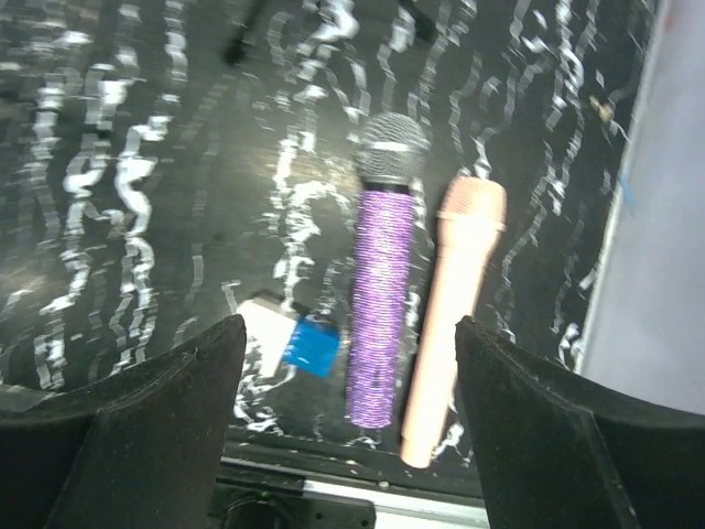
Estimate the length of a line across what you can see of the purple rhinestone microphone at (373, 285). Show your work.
Actual span ≈ 23.8 cm
Opposite edges: (355, 424), (397, 114)
Span in the image = √((397 − 355)² + (424 − 114)²) = 313 px
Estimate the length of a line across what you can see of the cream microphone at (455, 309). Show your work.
Actual span ≈ 22.0 cm
Opposite edges: (433, 450), (477, 178)
Span in the image = √((477 − 433)² + (450 − 178)²) = 276 px
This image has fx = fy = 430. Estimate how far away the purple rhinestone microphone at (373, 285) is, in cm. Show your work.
Distance from the camera = focal length × actual span / span in the image = 430 × 23.8 / 313 = 32.7 cm
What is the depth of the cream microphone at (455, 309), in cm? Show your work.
Distance from the camera = focal length × actual span / span in the image = 430 × 22.0 / 276 = 34.3 cm
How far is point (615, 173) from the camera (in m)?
0.366
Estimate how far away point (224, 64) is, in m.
0.342
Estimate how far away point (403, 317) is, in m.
0.367
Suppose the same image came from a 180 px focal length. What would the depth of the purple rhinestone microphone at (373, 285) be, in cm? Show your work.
Distance from the camera = focal length × actual span / span in the image = 180 × 23.8 / 313 = 13.7 cm
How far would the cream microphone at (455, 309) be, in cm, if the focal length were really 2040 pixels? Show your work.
Distance from the camera = focal length × actual span / span in the image = 2040 × 22.0 / 276 = 162.6 cm
